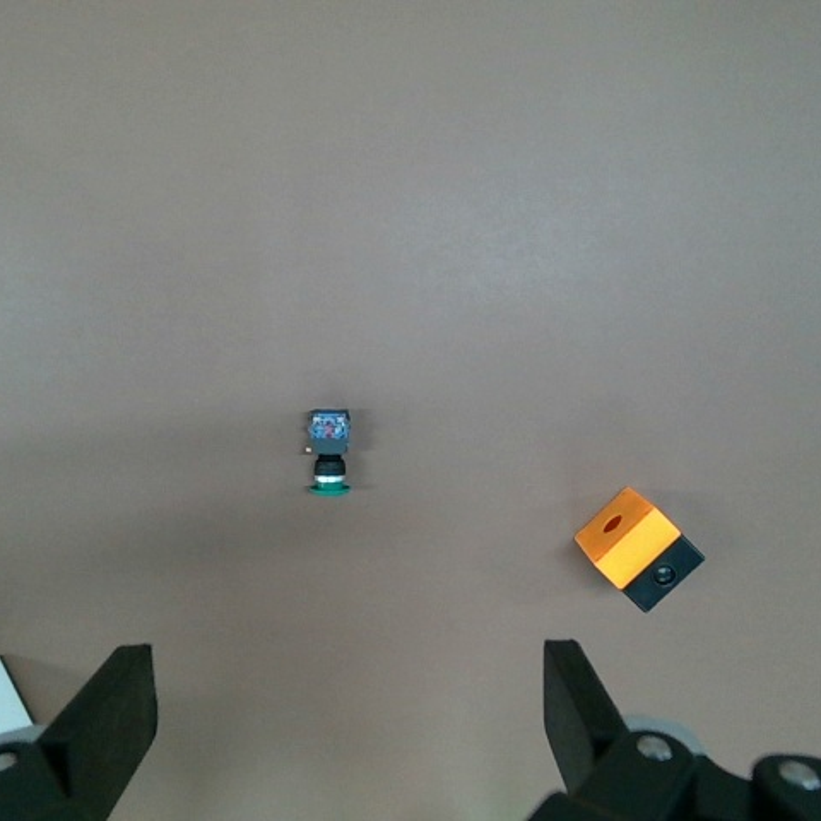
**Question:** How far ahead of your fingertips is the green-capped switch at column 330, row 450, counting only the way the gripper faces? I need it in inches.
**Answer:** roughly 17.4 in

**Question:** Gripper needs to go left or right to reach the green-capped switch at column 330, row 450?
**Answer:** left

